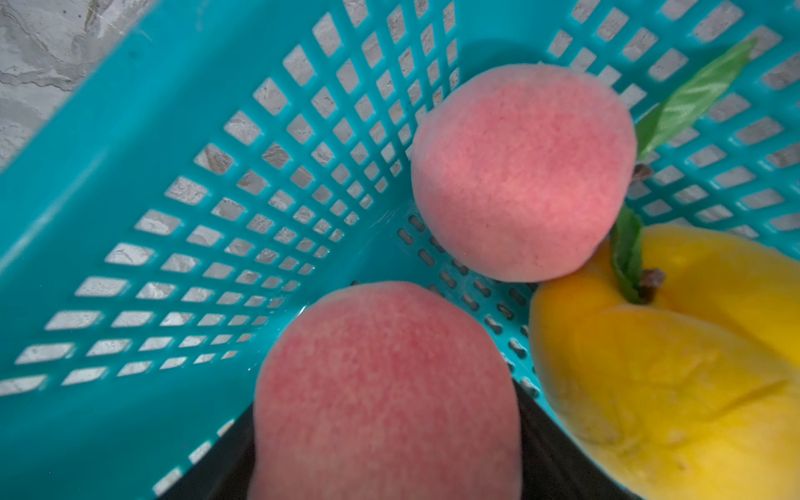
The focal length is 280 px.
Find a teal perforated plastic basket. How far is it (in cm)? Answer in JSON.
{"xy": [206, 195], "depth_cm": 7.6}
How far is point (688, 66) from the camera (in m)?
0.085
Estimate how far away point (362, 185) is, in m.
0.124
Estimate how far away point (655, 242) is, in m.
0.092
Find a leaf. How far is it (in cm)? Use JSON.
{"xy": [690, 101], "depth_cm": 8.2}
